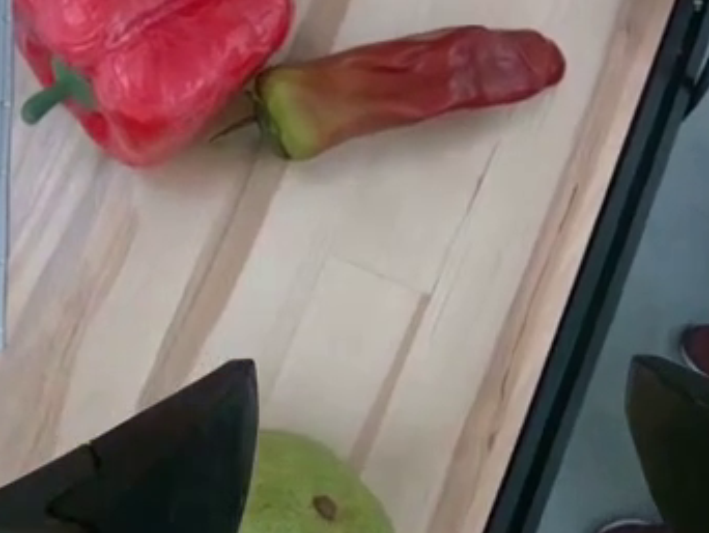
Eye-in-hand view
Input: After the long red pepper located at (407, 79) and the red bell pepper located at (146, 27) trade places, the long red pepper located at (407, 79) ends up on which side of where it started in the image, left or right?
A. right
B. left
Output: B. left
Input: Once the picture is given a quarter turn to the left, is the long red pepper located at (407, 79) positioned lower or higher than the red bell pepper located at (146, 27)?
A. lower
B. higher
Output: B. higher
